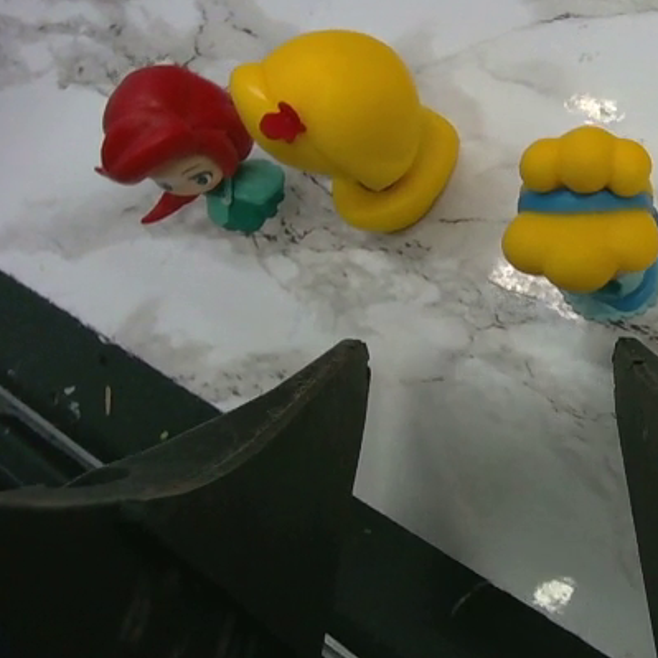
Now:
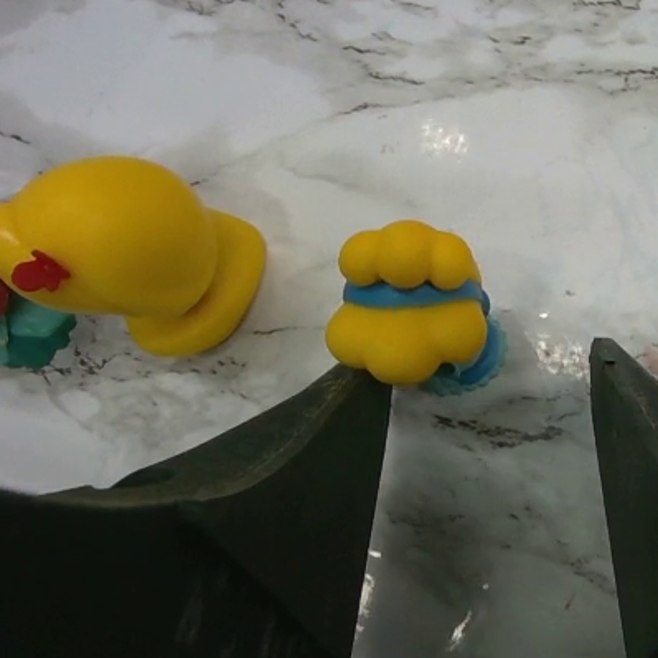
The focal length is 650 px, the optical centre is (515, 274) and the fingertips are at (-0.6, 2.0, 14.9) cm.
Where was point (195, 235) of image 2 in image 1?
[407, 113]
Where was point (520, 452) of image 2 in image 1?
out of view
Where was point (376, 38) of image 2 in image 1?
out of view
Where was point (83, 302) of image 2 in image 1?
[310, 158]
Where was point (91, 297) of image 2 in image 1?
[318, 154]
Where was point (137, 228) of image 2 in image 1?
[364, 95]
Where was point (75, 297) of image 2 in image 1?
[304, 152]
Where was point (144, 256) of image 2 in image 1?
[365, 122]
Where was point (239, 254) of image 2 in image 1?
[437, 145]
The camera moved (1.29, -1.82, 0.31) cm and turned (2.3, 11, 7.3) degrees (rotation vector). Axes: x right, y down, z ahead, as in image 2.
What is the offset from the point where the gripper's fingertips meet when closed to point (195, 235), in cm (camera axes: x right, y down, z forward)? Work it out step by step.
Match in image 1: (407, 113)
Lens distortion: small
Corrected for the turn = (407, 113) rotated by (-2.3, -11, -7.3) degrees = (255, 156)
Shift in y = 156 - 235 = -79 px
Pixels from centre = 156 - 274 = -118 px
Depth = (focal length * move down - pixels from centre * move ahead) / shift = (650 * (-1.82) - (-118) * 0.31) / (-79) = (-1183 - (-36.58)) / (-79) = -1146.42 / (-79) = 14.5 cm
Right of the camera = (x - centre x) * depth / focal length = (195 - 515) * 14.5 / 650 = -7.1 cm
Down from the camera = (y - centre y) * depth / focal length = (235 - 274) * 14.5 / 650 = -0.9 cm
Offset = (right, down, depth) - fingertips = (-7.1, -0.9, 14.5) - (-0.6, 2.0, 14.9) = (-6.5, -2.9, -0.4) cm
If I closed now, would that point be between the fingertips? no
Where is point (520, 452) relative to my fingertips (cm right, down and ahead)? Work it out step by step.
Match in image 1: out of view, so can't triangulate
Depth by eye ~ 15.0 cm
Right of the camera = (x - centre x) * depth / focal length = (520 - 515) * 15.0 / 650 = 0.1 cm
Down from the camera = (y - centre y) * depth / focal length = (452 - 274) * 15.0 / 650 = 4.1 cm
Offset = (right, down, depth) - fingertips = (0.1, 4.1, 15.0) - (-0.6, 2.0, 14.9) = (0.7, 2.1, 0.1) cm
If I closed now, would that point be between the fingertips? maybe
